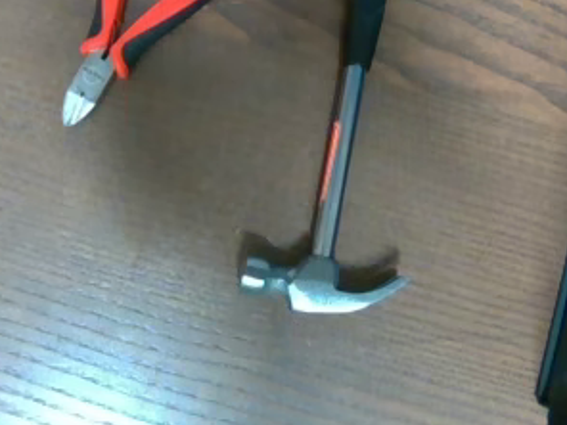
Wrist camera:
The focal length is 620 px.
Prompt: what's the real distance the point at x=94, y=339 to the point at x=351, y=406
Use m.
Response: Best guess: 0.108 metres.

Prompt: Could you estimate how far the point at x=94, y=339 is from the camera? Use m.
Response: 0.247 metres, roughly.

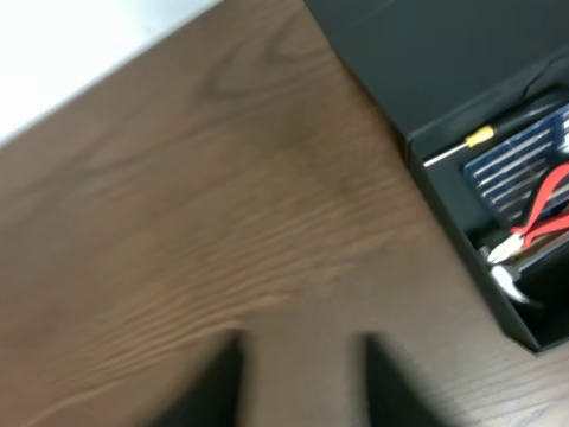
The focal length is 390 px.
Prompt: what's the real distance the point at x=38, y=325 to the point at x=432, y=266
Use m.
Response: Best guess: 0.459 metres.

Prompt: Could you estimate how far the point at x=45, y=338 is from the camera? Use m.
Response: 0.470 metres, roughly.

